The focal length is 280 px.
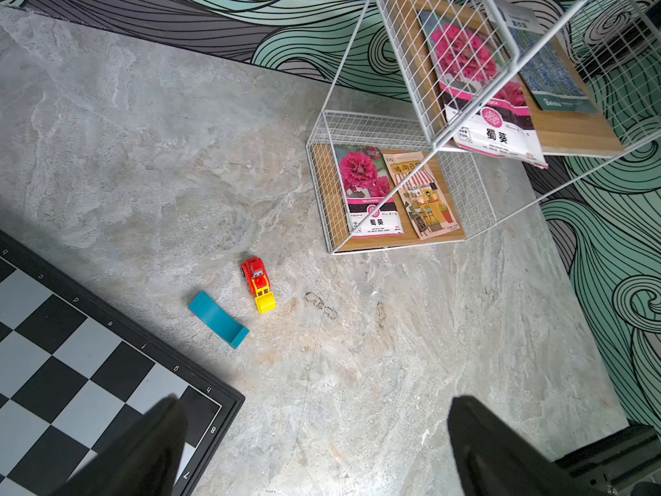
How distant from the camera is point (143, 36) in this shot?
47.6 centimetres

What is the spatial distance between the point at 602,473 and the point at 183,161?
0.864 meters

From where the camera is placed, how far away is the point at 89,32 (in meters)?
0.416

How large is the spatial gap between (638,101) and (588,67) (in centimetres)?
14.1

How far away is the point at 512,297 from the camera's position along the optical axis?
58.8cm

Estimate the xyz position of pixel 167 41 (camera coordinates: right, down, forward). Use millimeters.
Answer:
(-294, -346, 489)

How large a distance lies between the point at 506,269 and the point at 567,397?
9.72 inches

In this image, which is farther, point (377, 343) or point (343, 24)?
point (343, 24)

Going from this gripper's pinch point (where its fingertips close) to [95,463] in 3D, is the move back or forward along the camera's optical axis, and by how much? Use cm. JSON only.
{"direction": "back", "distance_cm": 3.1}

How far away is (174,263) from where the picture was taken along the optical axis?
35.5 centimetres

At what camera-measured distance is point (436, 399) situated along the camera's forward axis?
0.441 m

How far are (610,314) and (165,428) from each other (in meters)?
0.933

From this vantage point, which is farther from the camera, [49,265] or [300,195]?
[300,195]

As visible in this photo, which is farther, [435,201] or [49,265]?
[435,201]

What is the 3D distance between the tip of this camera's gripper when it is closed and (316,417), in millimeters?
317

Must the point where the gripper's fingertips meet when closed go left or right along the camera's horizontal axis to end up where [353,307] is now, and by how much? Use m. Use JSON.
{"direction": "right", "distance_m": 0.040}

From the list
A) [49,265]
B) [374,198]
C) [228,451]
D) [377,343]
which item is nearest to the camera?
[49,265]

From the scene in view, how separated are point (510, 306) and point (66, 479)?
0.692m

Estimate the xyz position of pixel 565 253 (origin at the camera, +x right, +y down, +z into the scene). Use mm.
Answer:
(617, 15, 762)

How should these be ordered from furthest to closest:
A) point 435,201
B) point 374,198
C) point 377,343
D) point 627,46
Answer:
point 627,46
point 435,201
point 374,198
point 377,343

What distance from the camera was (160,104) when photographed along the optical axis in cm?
42.3

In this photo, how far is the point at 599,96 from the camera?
701 mm

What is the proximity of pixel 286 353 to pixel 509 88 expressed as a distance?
1.282ft

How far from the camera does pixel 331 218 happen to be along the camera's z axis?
0.468 metres

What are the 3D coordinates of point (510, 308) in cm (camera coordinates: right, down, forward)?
(35.9, 11.5, 57.4)

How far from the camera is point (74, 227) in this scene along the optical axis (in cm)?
32.3

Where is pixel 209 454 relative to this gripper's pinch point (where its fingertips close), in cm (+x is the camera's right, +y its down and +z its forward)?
(-12.1, 14.8, 18.3)
